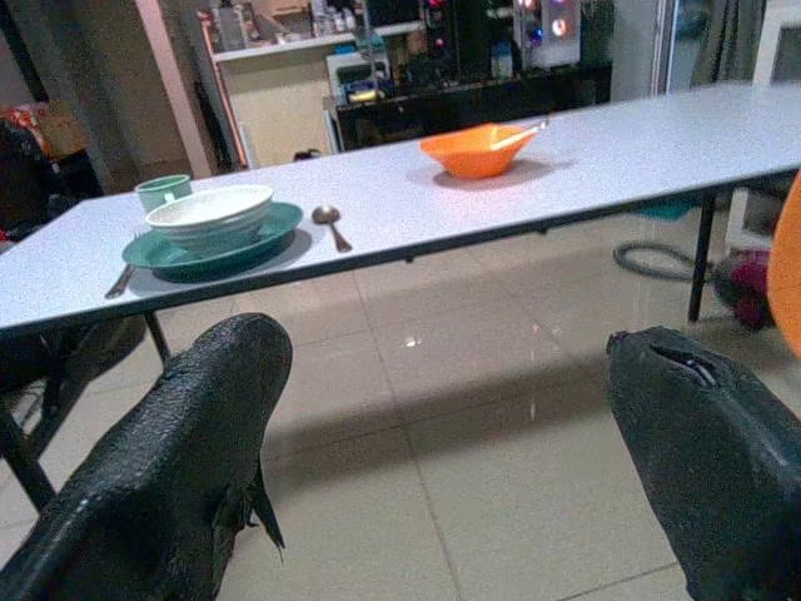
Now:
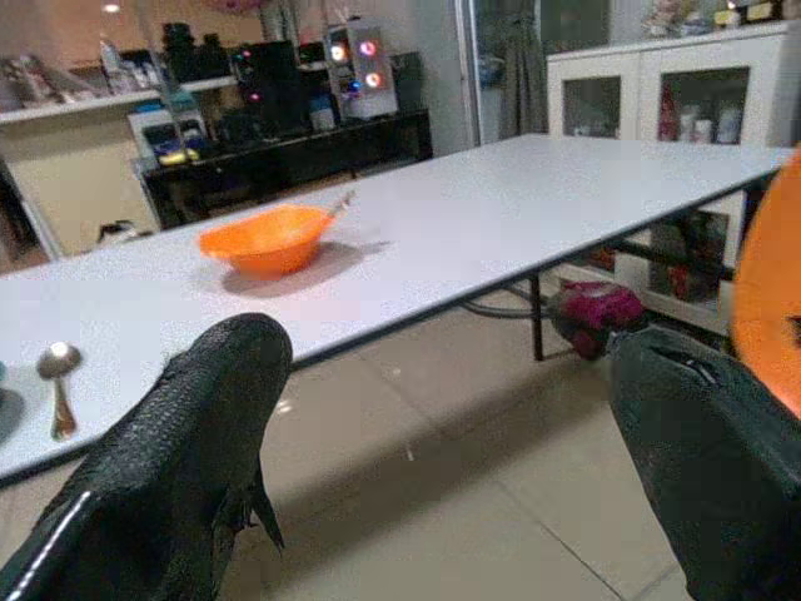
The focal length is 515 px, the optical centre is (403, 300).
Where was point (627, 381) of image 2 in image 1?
on the gripper
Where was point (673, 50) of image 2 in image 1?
out of view
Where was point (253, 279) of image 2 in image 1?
[458, 178]
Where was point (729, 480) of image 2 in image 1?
on the gripper
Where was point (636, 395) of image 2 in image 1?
on the gripper
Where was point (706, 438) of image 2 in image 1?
on the gripper
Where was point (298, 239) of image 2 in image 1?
[502, 148]
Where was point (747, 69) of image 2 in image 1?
out of view
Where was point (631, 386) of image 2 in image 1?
on the gripper
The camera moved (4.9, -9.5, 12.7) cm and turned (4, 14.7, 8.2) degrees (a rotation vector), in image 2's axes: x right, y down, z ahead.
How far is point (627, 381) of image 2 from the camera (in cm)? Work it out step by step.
Same point in image 1: it moves with the camera, so can't triangulate
Depth ≈ 9.1 cm
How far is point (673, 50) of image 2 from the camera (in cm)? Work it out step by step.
Same point in image 1: out of view, so can't triangulate
Depth ≈ 125.4 cm
